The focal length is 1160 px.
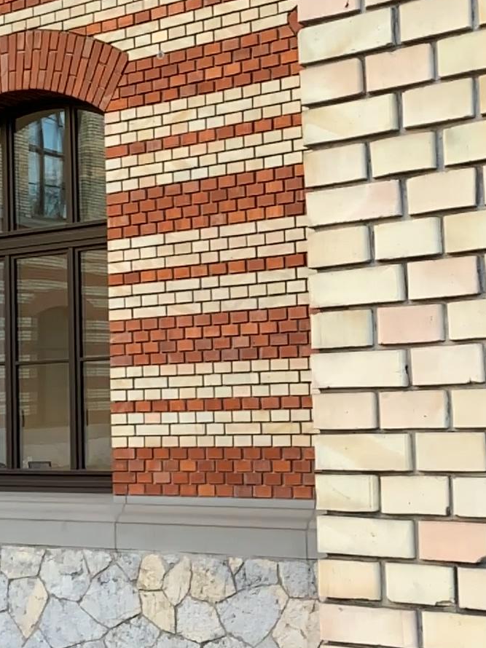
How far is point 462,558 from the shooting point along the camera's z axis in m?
1.78

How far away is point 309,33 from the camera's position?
1.98 m

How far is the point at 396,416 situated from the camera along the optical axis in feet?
6.09

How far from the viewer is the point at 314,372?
1968 mm

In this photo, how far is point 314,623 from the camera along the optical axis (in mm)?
1953

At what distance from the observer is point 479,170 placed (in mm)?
1781

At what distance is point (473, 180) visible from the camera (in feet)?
5.87

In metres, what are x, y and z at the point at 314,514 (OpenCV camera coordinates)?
(0.12, 0.32, 1.95)

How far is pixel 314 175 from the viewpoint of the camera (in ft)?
6.46

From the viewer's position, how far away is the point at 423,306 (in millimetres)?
1833
